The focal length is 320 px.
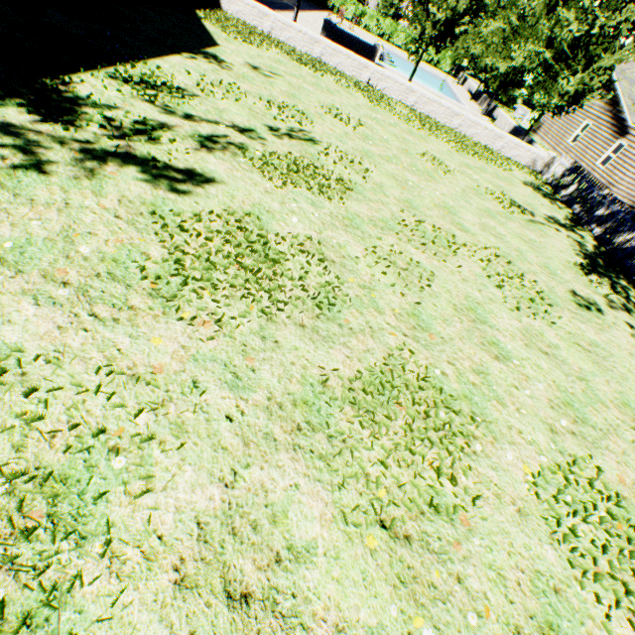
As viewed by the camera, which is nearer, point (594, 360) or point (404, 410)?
point (404, 410)

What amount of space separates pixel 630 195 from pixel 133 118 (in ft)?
86.9

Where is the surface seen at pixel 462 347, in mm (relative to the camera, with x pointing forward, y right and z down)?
(4711, 2157, 449)

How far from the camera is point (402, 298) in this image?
4.98 metres

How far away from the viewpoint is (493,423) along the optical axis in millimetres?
3945

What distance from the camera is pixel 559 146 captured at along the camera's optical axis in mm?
25344

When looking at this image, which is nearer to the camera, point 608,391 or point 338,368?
point 338,368

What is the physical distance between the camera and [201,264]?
3914 millimetres

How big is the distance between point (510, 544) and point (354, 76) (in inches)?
727

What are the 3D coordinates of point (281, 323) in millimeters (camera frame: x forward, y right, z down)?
(3756, -428, 76)

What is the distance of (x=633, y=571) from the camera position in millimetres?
3258

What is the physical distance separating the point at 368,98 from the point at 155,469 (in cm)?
1559

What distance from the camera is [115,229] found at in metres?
3.78

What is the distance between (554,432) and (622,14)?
770 inches

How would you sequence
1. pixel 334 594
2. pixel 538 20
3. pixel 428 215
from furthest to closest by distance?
pixel 538 20 → pixel 428 215 → pixel 334 594

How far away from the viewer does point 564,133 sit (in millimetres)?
25359

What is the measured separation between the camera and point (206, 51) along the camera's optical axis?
32.0ft

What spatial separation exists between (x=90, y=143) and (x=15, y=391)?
13.2ft

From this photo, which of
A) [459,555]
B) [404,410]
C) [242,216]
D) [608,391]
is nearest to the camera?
[459,555]

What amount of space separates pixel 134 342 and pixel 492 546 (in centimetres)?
382

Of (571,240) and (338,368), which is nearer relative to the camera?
(338,368)

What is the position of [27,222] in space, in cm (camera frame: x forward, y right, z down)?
(340, -311, -102)

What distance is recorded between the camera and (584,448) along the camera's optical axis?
4234 mm
